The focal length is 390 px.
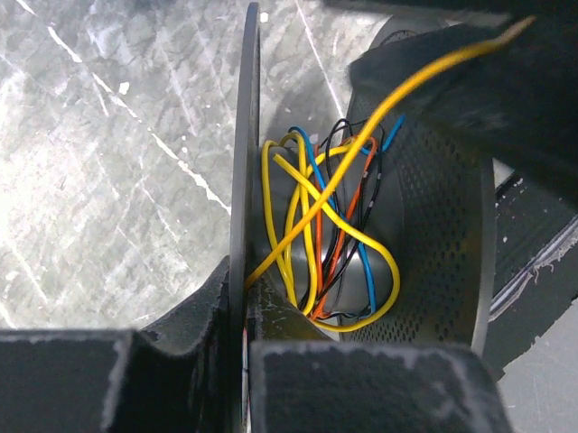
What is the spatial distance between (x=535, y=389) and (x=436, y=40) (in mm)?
356

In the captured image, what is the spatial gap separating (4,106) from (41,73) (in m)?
0.04

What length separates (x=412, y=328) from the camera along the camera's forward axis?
13.9 cm

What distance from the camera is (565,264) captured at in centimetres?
34.2

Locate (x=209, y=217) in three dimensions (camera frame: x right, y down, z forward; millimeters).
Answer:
(-60, 1, 288)

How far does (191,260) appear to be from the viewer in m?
0.29

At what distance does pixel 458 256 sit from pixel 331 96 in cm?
20.8

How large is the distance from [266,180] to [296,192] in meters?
0.01

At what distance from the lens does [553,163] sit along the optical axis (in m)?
0.08

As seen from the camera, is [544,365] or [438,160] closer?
[438,160]

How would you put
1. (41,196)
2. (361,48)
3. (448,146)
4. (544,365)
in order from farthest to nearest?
1. (544,365)
2. (361,48)
3. (41,196)
4. (448,146)

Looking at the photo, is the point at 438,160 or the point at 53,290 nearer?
the point at 438,160

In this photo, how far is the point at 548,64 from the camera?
0.09 metres

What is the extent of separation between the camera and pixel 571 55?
89 mm

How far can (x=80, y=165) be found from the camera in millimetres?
268

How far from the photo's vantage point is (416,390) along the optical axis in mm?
32

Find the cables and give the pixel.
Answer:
(312, 236)

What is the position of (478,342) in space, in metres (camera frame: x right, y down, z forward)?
(0.051, 0.034, 0.109)
